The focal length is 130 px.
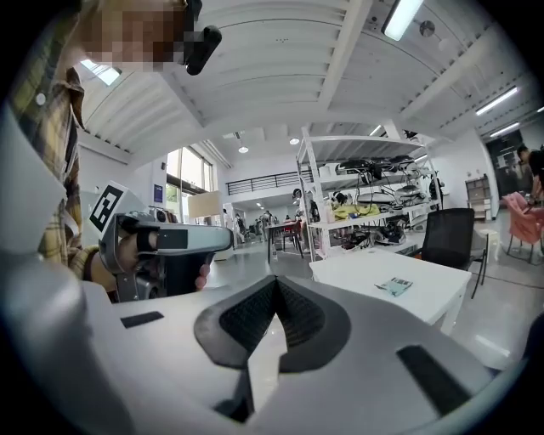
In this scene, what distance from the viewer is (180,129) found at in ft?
5.387

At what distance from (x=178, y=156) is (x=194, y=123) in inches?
136.98

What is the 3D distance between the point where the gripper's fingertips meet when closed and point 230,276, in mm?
2307

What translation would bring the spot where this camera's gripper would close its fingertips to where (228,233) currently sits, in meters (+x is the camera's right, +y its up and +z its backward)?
(-0.046, 0.031, -0.030)

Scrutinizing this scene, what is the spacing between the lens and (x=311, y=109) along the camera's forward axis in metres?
1.650

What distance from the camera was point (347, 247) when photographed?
124.9 cm

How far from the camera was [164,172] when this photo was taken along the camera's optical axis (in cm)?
286.8

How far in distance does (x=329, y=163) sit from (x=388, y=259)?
4.556 ft

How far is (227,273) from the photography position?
2196mm

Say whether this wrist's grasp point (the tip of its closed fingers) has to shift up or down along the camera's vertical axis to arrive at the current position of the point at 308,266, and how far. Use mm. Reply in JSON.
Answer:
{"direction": "down", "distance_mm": 836}

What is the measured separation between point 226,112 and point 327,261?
2.379m

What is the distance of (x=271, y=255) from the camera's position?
2918mm

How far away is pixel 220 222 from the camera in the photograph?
338.3 cm

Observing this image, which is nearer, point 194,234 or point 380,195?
point 194,234

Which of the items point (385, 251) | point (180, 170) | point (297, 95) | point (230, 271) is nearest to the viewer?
point (385, 251)

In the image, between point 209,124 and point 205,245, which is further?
point 209,124

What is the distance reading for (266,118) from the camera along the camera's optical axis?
5.462 feet

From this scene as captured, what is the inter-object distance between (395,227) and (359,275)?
1329 millimetres

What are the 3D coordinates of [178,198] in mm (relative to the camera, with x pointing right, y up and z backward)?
(-3384, 525, -3783)

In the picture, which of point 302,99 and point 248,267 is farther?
point 248,267

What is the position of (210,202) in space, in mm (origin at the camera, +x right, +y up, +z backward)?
(-1816, 303, -3303)

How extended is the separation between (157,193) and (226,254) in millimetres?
2475

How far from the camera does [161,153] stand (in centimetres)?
177.5

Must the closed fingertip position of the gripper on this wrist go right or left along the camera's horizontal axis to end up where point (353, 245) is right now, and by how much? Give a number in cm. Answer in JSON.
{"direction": "right", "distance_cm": 80.3}

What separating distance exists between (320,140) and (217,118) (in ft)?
5.440

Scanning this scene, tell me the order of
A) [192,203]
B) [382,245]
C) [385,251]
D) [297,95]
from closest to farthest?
[385,251]
[382,245]
[297,95]
[192,203]

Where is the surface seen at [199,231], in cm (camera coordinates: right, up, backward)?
(-8.0, -1.9, -12.1)
